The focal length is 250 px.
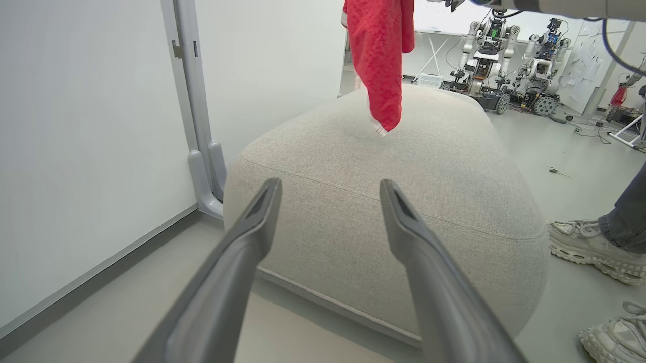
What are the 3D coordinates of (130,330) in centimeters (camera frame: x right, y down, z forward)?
(-37.4, 30.7, 46.0)

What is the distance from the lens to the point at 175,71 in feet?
1.813

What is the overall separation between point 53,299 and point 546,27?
157.33 inches

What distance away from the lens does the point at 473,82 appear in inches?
93.51

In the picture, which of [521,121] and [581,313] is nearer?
[581,313]

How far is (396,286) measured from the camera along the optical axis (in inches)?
14.25

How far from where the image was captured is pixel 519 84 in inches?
105.26

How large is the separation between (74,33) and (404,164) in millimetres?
576

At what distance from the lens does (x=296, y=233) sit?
0.406m

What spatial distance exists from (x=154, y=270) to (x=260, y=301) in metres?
0.274

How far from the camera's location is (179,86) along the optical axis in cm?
57.1

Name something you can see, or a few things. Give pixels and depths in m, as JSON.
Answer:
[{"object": "grey seat", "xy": [444, 178], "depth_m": 0.379}, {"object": "grey post", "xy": [194, 101], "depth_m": 0.620}]

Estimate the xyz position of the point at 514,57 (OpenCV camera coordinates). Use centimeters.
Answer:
(217.7, -131.6, 269.6)

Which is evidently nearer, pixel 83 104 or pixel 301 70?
pixel 83 104

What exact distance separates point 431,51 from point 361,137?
12.286ft

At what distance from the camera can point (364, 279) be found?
1.254 feet

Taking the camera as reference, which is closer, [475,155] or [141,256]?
[475,155]

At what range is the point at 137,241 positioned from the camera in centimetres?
56.9
